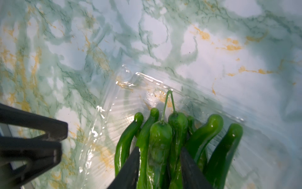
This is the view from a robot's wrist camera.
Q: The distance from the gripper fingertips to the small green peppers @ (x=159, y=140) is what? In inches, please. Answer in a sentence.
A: Distance from the claw tips to the small green peppers @ (x=159, y=140) is estimated at 0.5 inches.
